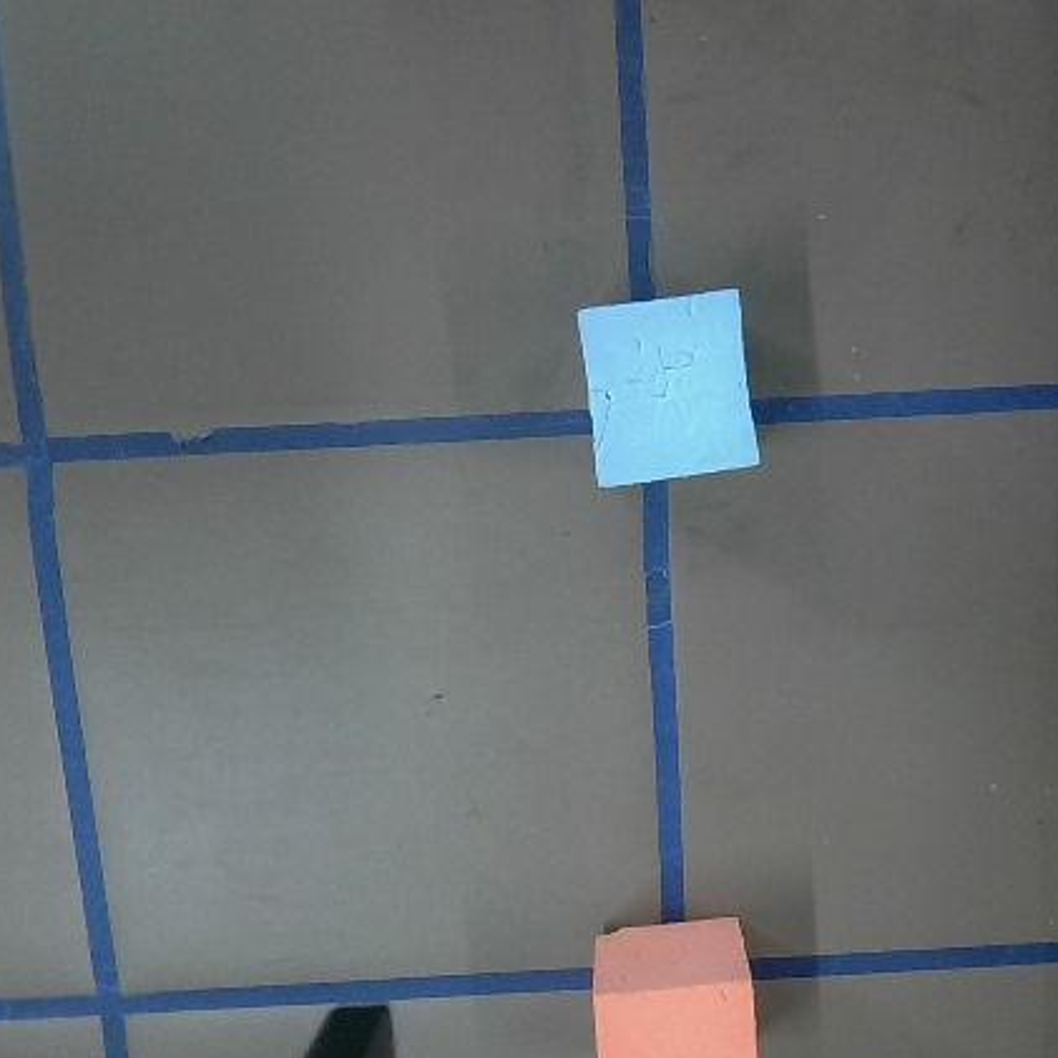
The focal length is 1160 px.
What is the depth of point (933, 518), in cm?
47.5
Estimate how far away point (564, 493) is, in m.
0.470
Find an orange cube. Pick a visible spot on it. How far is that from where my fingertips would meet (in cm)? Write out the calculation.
Where the fingertips would meet: pixel (744, 1032), depth ≈ 16.0 cm
Orange cube: pixel (677, 1011), depth ≈ 44.6 cm
Forward = object depth - fingertip depth = 44.6 - 16.0 = 28.6 cm
Right of the fingertips ≈ -0.7 cm
Down from the fingertips ≈ 10.0 cm
Total distance = √(forward² + right² + down²) = √(28.6² + (-0.7)² + 10.0²) = 30.3 cm
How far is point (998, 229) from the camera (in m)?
0.456
